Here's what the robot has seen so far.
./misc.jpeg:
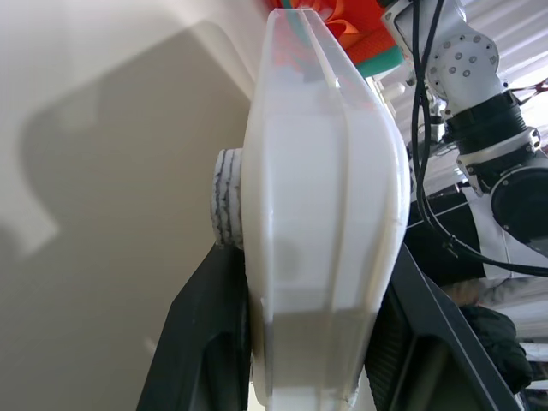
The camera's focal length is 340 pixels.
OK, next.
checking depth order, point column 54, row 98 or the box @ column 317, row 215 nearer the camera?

Of point column 54, row 98 and the box @ column 317, row 215, the lower depth value goes to the box @ column 317, row 215.

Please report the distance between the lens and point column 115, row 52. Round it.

Looking through the camera, point column 115, row 52 is about 5 inches away.

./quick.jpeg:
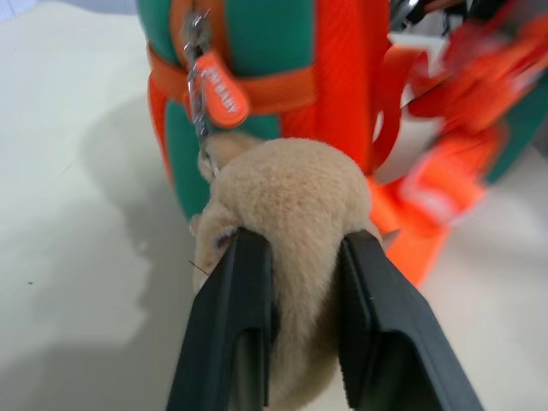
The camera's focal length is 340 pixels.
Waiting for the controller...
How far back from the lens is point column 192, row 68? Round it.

Measured from the camera, point column 192, row 68 is 5 inches away.

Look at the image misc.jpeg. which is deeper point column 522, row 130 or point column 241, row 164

Comparing point column 522, row 130 with point column 241, row 164, the object at greater depth is point column 522, row 130.

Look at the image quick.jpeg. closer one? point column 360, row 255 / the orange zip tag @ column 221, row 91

Weighing point column 360, row 255 against the orange zip tag @ column 221, row 91 for camera distance, the nearer is point column 360, row 255.

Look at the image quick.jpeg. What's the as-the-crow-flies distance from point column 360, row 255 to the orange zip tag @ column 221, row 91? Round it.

The segment joining point column 360, row 255 and the orange zip tag @ column 221, row 91 has a length of 3 inches.

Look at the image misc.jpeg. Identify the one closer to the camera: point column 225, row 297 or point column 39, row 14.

Looking at point column 225, row 297 and point column 39, row 14, the camera sits closer to point column 225, row 297.

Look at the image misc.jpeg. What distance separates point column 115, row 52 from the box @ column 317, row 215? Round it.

distance from point column 115, row 52 to the box @ column 317, row 215 is roughly 5 inches

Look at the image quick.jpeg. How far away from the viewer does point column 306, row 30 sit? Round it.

The distance between the lens and point column 306, row 30 is 4 inches.

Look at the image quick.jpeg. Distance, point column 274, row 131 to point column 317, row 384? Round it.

A straight line from point column 274, row 131 to point column 317, row 384 would be 3 inches long.

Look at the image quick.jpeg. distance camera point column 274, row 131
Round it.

The z-distance from the camera to point column 274, row 131 is 5 inches.

